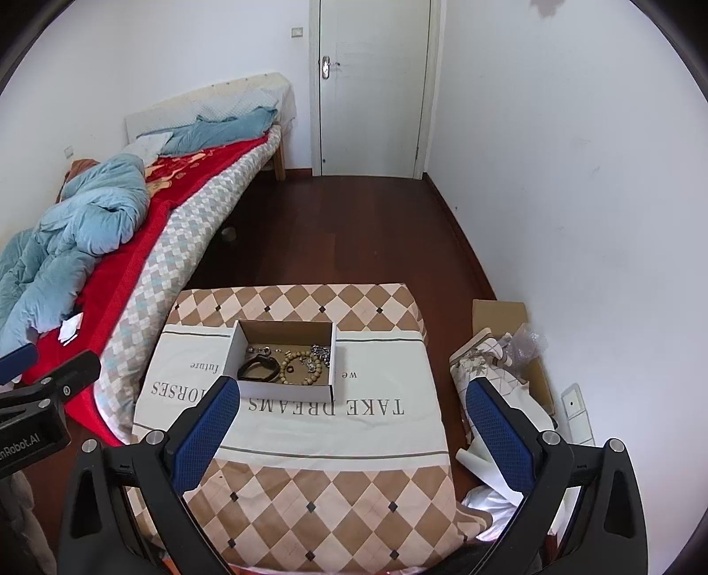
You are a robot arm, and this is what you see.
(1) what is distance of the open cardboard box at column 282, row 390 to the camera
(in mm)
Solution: 402 millimetres or so.
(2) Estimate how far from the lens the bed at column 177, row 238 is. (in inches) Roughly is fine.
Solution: Somewhere near 29 inches.
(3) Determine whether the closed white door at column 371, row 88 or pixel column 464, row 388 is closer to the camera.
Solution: Should be pixel column 464, row 388.
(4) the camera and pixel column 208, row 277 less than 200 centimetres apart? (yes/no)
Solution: Yes
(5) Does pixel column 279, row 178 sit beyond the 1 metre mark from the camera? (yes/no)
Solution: Yes
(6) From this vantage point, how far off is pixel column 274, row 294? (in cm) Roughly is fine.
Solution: About 60 centimetres from the camera.
